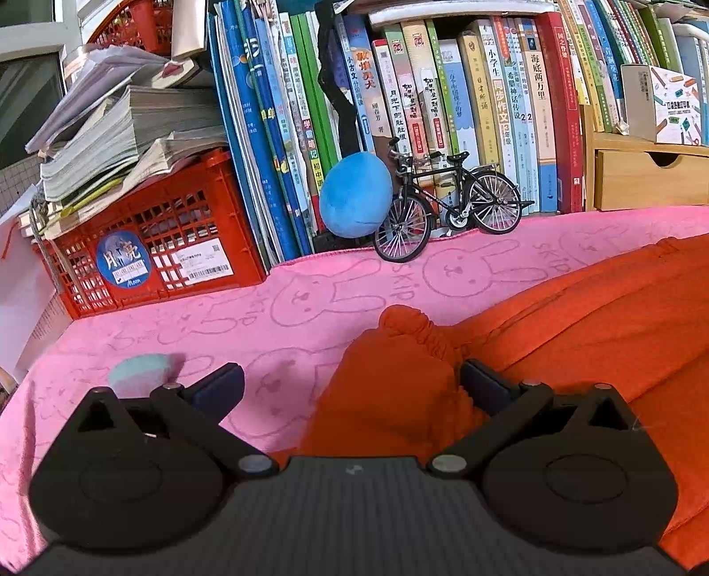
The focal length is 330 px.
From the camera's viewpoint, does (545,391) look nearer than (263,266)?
Yes

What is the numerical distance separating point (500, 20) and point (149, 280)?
486 mm

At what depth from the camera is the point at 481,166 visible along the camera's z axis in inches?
12.22

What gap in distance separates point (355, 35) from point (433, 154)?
0.478 ft

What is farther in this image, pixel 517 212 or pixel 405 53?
pixel 517 212

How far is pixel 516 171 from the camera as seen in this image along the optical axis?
0.32 metres

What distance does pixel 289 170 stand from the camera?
293 mm

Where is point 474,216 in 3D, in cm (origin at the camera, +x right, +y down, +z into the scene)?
(11.8, -6.9, 30.3)

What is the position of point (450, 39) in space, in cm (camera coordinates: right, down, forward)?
(10.4, -26.4, 27.0)

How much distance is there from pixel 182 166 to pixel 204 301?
0.458 feet

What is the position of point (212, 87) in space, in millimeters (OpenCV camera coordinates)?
(-159, -224, 297)

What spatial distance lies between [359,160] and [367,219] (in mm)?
53

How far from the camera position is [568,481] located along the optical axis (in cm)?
4.5

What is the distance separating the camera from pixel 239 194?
0.30m

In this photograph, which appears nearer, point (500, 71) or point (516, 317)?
point (516, 317)

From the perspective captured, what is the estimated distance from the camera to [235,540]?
38 mm

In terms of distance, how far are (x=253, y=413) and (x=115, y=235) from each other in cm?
29.3

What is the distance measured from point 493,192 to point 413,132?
10.3 centimetres

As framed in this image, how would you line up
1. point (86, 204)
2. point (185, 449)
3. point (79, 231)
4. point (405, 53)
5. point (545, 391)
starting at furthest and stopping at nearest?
point (79, 231), point (405, 53), point (86, 204), point (545, 391), point (185, 449)

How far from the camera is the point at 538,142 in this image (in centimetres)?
29.2

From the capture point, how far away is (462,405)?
115 millimetres

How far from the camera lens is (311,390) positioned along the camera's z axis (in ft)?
0.62

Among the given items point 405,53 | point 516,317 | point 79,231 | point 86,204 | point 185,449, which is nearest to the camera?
point 185,449
